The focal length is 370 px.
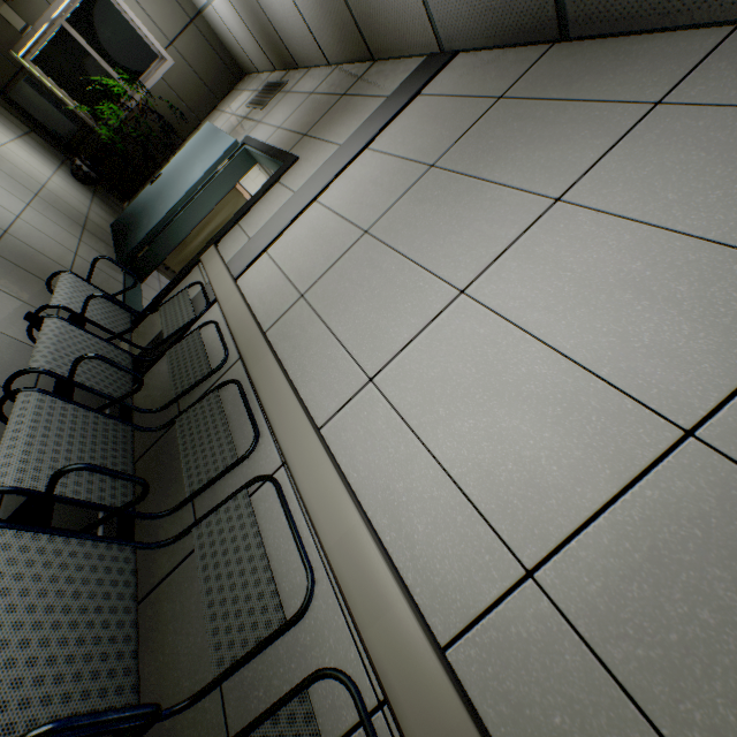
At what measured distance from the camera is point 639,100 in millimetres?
1401

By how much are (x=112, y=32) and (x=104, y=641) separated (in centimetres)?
848

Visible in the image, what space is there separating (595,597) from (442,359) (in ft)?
2.52

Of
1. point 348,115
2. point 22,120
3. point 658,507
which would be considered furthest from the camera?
point 22,120

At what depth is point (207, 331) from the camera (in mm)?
2436

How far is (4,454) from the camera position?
1.21 metres

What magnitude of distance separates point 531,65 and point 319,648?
271 cm

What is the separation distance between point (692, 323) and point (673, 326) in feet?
0.13

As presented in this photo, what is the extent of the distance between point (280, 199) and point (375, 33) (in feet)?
5.06

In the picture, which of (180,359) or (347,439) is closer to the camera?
(347,439)

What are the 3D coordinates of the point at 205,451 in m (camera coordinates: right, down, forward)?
(-0.72, 0.37, 1.62)

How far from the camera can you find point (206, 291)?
270 cm

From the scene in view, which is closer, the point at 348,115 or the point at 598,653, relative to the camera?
the point at 598,653

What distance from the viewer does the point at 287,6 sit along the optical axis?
3.70 meters

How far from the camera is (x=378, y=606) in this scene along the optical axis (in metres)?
0.97

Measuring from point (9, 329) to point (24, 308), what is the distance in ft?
1.16

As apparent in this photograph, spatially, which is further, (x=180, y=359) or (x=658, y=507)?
(x=180, y=359)

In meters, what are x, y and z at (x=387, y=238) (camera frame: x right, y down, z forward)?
(0.10, -0.65, 1.85)

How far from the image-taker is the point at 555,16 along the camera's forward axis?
1776mm

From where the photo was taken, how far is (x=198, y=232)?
5398 mm

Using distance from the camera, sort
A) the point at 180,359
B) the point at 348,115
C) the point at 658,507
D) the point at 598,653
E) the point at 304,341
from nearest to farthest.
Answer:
the point at 598,653 < the point at 658,507 < the point at 304,341 < the point at 180,359 < the point at 348,115

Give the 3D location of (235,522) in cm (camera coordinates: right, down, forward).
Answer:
(-48, 55, 133)

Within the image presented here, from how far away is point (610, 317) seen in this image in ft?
3.49
